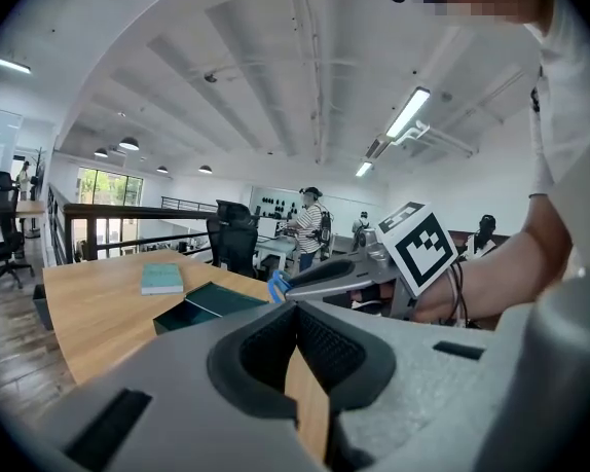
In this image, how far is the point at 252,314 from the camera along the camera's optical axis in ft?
0.280

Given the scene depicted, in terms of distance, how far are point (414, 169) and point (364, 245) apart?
5.387 m

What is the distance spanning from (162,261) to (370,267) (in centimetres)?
99.2

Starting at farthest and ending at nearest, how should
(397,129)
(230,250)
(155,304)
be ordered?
(397,129), (230,250), (155,304)

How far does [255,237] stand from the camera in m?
1.132

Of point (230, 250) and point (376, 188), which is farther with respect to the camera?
point (376, 188)

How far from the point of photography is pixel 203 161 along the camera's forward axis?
5.461 meters

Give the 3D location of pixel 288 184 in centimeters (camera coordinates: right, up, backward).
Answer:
(-24.3, 190.1, -552.6)

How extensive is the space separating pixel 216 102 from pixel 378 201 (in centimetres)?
610.2

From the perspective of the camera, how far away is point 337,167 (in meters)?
5.302

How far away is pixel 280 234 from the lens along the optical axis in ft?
7.708

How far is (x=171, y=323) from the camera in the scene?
0.339 m

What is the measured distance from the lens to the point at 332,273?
21.2 centimetres

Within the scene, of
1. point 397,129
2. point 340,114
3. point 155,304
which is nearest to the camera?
point 155,304

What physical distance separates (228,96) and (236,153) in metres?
2.767

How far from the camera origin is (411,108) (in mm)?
1405

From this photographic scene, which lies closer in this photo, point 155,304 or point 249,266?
point 155,304

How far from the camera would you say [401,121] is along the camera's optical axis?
68.85 inches

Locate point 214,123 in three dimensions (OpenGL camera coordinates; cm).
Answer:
(-255.5, 353.7, -387.3)

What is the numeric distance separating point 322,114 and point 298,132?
137.9 centimetres

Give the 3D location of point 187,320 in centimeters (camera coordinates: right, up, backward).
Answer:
(-33.5, -27.1, -40.0)

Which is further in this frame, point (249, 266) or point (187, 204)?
point (187, 204)

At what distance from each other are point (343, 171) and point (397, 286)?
5.978 meters
